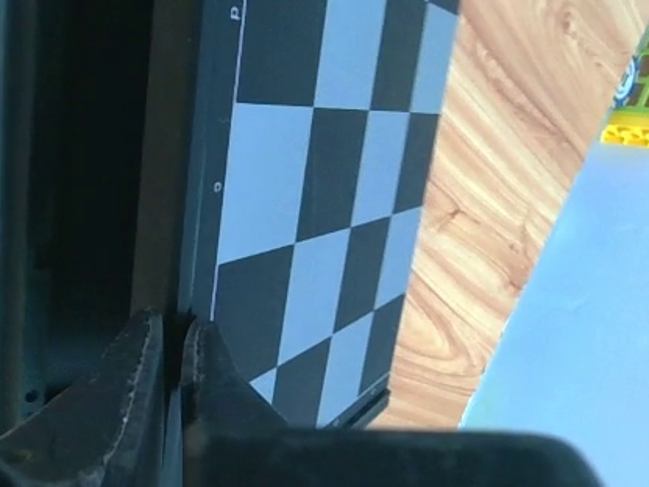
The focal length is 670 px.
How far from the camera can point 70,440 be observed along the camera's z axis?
0.07 meters

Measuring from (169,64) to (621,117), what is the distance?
44.1 centimetres

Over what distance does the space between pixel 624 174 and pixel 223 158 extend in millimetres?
445

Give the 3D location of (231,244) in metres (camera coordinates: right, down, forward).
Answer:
(-0.022, 0.000, 0.152)

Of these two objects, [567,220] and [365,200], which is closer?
[365,200]

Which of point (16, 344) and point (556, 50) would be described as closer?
point (16, 344)

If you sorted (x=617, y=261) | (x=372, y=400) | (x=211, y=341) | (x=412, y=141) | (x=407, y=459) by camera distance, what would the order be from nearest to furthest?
1. (x=407, y=459)
2. (x=211, y=341)
3. (x=412, y=141)
4. (x=372, y=400)
5. (x=617, y=261)

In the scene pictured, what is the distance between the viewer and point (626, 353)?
475mm

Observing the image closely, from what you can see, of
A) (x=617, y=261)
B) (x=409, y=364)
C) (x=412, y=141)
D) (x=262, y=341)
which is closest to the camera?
(x=262, y=341)

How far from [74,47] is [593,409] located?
0.41 meters

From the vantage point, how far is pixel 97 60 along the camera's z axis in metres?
0.18

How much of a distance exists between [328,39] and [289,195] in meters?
0.04

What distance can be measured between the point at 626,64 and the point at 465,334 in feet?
0.65

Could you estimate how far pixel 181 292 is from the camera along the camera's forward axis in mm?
136

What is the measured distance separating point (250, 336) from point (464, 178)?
0.705ft

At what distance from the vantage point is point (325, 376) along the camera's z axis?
0.724ft

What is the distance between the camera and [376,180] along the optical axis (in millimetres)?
220

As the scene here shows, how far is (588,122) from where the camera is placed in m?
0.44

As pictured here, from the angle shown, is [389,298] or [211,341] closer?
[211,341]

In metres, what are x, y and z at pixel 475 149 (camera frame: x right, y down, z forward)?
(0.074, -0.048, 0.357)

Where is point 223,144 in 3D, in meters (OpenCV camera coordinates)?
(-0.022, -0.021, 0.141)

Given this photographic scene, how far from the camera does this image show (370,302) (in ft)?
0.79

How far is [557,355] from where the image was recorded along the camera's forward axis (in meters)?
0.50
